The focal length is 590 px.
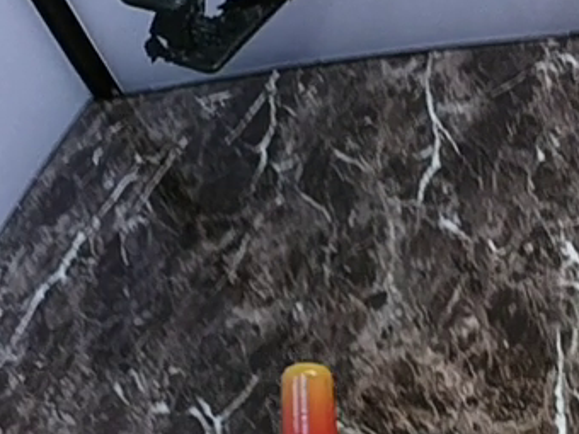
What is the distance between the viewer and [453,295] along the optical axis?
372 mm

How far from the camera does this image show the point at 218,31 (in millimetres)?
145

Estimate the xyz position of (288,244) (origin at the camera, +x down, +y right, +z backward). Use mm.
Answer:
(21, -1, -454)

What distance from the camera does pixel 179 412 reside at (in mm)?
385

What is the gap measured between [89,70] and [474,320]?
2.159ft

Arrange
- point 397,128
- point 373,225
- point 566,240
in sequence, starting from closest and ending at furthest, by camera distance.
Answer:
point 566,240 < point 373,225 < point 397,128

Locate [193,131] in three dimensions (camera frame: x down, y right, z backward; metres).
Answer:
(-0.090, -0.103, -0.613)

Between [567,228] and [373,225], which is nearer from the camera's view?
[567,228]

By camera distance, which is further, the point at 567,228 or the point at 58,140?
the point at 58,140

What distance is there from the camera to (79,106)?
79.4 centimetres

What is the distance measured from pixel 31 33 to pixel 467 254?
0.635 meters

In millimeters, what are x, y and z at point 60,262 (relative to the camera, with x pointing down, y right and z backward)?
(46, -225, -545)

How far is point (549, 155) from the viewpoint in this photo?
0.417 m

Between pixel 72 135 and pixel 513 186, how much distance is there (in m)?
0.548

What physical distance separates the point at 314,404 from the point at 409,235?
329 mm

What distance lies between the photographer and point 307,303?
16.17 inches

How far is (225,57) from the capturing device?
0.148m

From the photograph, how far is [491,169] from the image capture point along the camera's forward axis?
0.430 m

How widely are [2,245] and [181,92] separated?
0.277 metres

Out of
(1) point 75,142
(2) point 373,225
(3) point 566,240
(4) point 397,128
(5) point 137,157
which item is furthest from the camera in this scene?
(1) point 75,142

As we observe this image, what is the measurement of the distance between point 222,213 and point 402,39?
307 millimetres

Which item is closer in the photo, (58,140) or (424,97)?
(424,97)

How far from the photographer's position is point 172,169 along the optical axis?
582 millimetres
